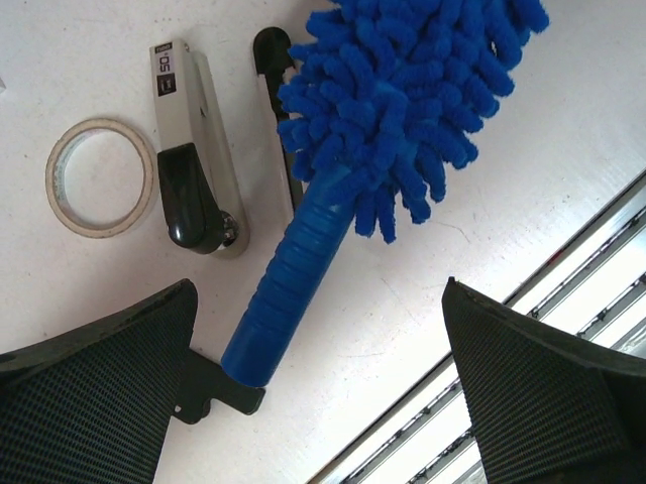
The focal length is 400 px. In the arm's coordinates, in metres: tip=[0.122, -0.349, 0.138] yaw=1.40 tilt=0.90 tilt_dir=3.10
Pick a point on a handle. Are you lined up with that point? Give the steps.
Handle: pixel (288, 292)
Where the gripper would land, going straight down: (323, 285)
Gap right in the picture ~ -0.013 m
Gap up in the picture ~ -0.002 m
Picture right, in the arm's axes = (cos(yaw), sin(yaw)) = (cos(1.40), sin(1.40)) = (0.170, 0.985)
Picture up, in the arm's axes = (-sin(yaw), cos(yaw)) = (-0.985, 0.170)
Move = gap right * picture right + gap up * picture up = -0.013 * (0.170, 0.985) + (-0.002) * (-0.985, 0.170) = (0.000, -0.013) m
New position = tip + move = (0.122, -0.349) + (0.000, -0.013) = (0.122, -0.362) m
Length of the move = sqrt(0.000**2 + (-0.013)**2) = 0.013 m
Lined up (within 0.02 m)? 0.013 < 0.02, so yes
